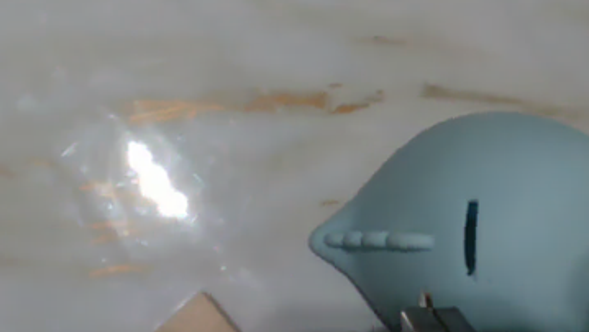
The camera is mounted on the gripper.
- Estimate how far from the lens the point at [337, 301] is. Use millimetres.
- 358 millimetres
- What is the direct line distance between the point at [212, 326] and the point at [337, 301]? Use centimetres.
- 7.6 centimetres
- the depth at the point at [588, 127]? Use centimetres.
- 38.1 centimetres
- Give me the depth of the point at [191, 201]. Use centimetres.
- 35.7 centimetres
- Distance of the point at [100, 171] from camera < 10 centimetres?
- no
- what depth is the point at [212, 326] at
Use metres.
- 0.304 metres
